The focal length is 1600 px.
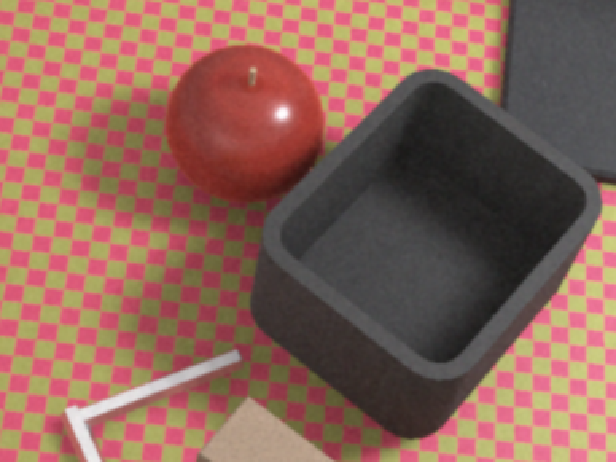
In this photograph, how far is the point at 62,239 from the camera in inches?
27.66

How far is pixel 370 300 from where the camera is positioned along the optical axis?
2.302 feet

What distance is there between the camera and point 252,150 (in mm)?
672

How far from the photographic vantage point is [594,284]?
0.722 m

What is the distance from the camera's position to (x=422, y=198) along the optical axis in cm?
72.9

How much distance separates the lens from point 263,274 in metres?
0.655

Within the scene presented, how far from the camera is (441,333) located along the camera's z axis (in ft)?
2.289

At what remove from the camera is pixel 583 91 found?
76.0 centimetres

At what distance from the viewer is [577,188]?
0.673 metres
